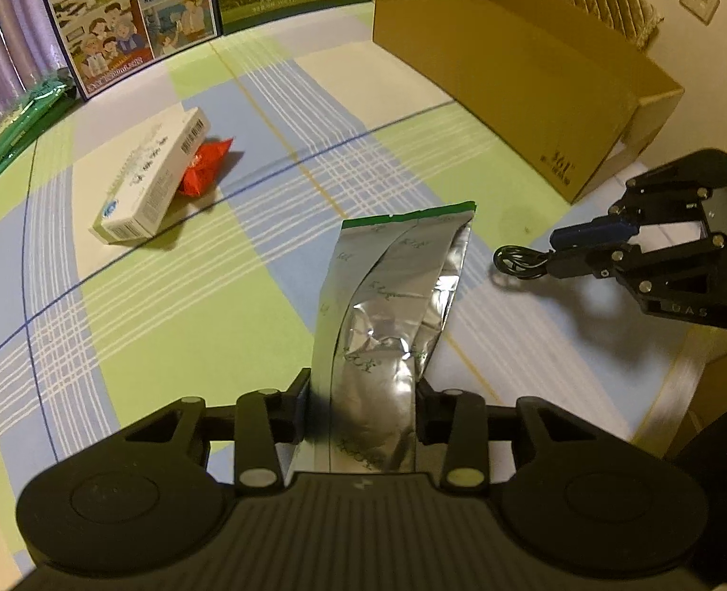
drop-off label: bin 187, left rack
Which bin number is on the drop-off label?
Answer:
Bin 187
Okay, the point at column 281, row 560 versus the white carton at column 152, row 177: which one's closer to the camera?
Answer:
The closer one is the point at column 281, row 560.
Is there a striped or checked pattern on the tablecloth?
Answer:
Yes, the tablecloth has a pattern of lines and coloured blocks.
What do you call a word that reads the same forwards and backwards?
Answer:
It's called a palindrome.
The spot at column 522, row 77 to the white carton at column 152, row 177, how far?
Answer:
31.7 centimeters or so.
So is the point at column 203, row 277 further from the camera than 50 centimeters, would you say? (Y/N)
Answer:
N
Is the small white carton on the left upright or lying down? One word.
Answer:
Lying
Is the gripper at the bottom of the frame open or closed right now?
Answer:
It's partly open, with its two fingers apart on either side of the silver pouch.
